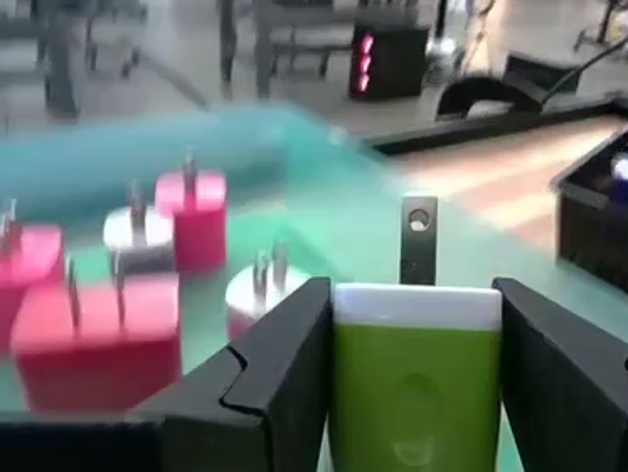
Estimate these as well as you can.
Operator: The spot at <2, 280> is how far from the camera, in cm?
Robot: 21.7 cm
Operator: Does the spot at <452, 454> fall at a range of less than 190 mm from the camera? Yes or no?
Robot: Yes
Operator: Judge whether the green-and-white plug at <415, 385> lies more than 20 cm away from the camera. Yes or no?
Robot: No
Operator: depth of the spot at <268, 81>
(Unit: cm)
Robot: 340.6 cm
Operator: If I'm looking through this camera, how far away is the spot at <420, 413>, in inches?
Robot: 3.4 in
